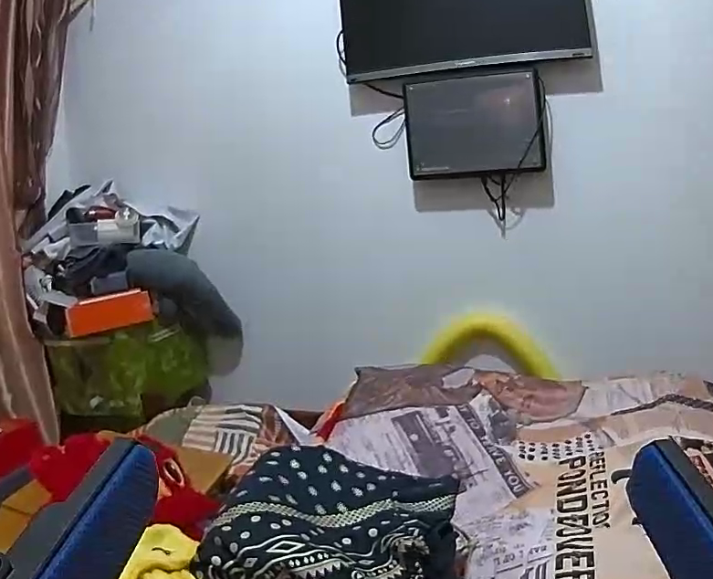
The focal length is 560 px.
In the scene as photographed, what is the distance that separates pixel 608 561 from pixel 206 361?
5.784 ft

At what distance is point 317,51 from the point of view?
1702 millimetres

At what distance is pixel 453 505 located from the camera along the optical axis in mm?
534

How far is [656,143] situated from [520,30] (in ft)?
1.64

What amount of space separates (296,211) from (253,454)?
88.4 centimetres

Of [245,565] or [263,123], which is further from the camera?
[263,123]

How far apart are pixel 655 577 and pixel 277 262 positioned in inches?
63.09

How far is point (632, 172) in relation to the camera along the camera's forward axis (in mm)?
1433

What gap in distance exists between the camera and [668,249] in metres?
1.43

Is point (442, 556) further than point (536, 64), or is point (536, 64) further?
point (536, 64)

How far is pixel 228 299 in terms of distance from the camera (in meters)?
2.01

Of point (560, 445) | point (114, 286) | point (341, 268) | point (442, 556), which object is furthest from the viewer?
point (341, 268)

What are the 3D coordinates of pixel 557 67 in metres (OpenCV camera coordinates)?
(0.567, -0.638, 1.448)

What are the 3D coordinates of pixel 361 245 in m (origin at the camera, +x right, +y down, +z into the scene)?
(0.014, -0.140, 1.782)

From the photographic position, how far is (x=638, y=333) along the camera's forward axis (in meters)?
1.51

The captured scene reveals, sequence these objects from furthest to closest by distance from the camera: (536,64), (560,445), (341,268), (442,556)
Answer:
1. (341,268)
2. (536,64)
3. (560,445)
4. (442,556)

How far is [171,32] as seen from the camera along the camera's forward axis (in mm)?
1888

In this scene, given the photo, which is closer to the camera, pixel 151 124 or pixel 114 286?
pixel 114 286

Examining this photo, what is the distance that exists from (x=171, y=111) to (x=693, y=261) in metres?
1.84

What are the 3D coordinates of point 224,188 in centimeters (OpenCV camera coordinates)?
(-46.9, -35.4, 192.8)

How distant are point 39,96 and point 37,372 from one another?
1.11 meters

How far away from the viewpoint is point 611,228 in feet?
4.88

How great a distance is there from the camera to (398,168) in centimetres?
168.8
